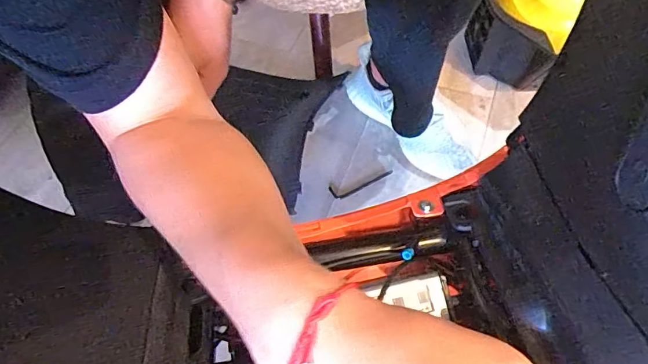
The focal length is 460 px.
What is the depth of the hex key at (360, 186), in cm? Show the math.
Edges: (328, 187), (392, 172)
Actual size ~ 10.6 cm
Apparent size = sqrt((392 - 328)**2 + (187 - 172)**2) = 66 px
Depth = focal length * actual size / apparent size = 460 * 10.6 / 66 = 73.9 cm
